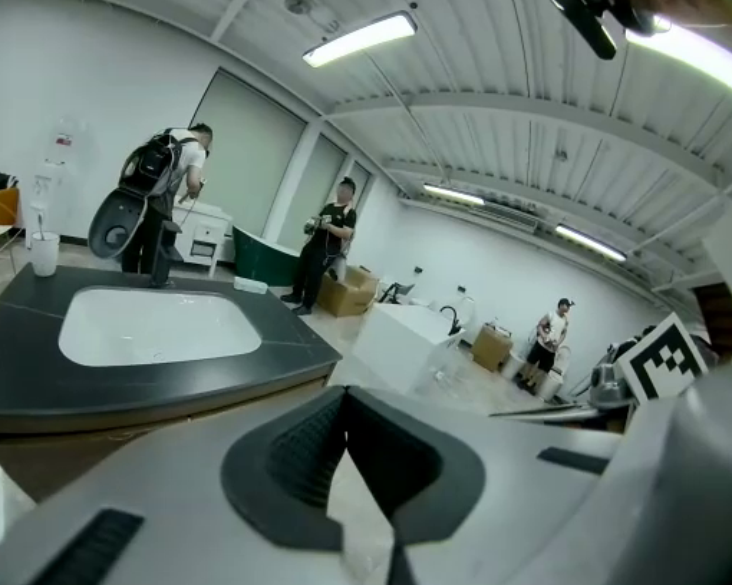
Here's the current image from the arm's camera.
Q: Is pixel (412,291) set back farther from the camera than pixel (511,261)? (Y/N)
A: Y
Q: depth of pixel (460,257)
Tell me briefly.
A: Measured from the camera, pixel (460,257) is 4.70 metres away.
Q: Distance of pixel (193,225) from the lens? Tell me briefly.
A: Pixel (193,225) sits 1.87 metres from the camera.
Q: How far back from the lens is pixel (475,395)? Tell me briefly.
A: The camera is separated from pixel (475,395) by 2.51 metres.
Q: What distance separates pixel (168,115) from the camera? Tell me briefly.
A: The camera sees pixel (168,115) at a depth of 1.39 metres.
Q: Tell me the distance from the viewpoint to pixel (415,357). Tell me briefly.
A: Looking through the camera, pixel (415,357) is about 1.84 metres away.
